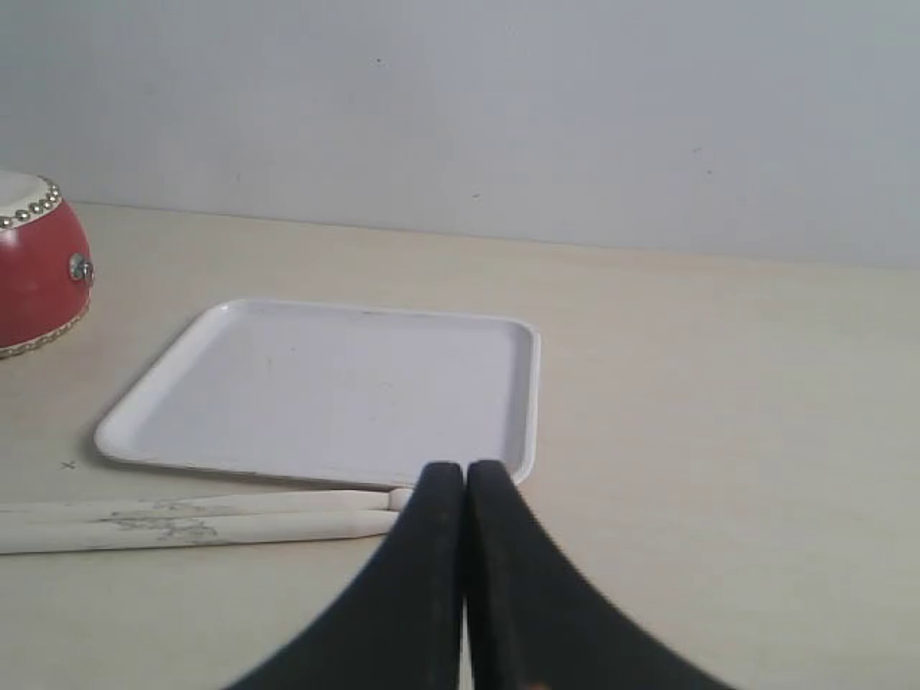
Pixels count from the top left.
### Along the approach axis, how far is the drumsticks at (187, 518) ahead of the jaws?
About 217 mm

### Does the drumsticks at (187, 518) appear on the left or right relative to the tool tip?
Left

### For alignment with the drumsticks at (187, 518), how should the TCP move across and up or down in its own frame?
Left by 142 mm and down by 157 mm

